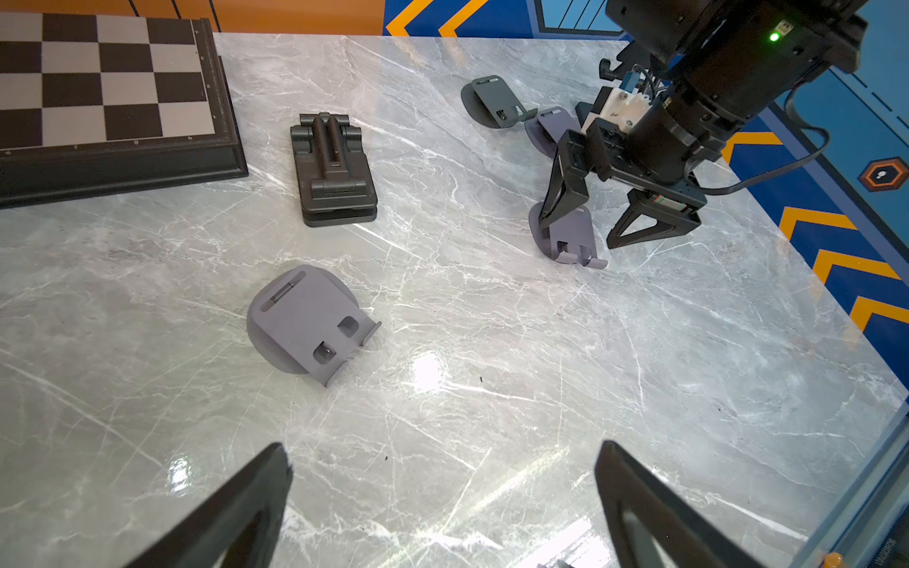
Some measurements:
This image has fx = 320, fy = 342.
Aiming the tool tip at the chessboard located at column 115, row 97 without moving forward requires 26.5 centimetres to the left and 9.5 centimetres up.
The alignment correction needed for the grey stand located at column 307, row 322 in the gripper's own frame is 10.4 centimetres to the left and 4.9 centimetres down.
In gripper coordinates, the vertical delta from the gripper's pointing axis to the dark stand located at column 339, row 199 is 1.7 centimetres up.
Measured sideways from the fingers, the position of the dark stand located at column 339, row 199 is 9.5 centimetres to the left.
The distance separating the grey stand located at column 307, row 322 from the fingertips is 18.1 centimetres.
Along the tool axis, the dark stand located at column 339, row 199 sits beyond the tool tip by 22.7 centimetres.
